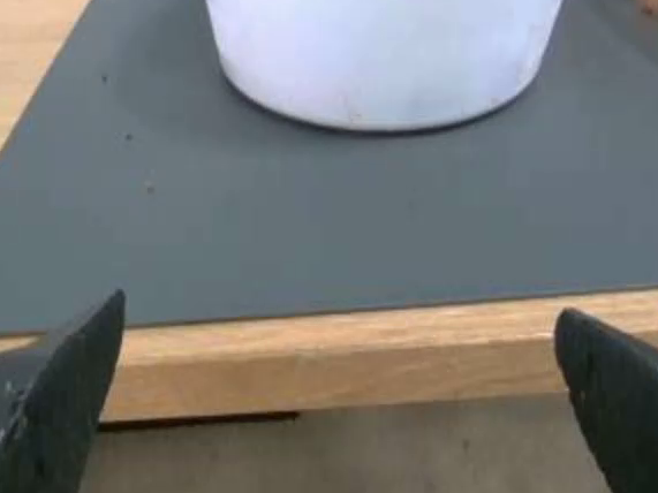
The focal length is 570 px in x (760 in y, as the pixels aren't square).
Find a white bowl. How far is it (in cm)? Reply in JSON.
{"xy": [358, 19], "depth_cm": 23.7}
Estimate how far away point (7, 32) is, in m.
0.393
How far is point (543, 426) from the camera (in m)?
1.125
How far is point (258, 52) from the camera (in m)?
0.268
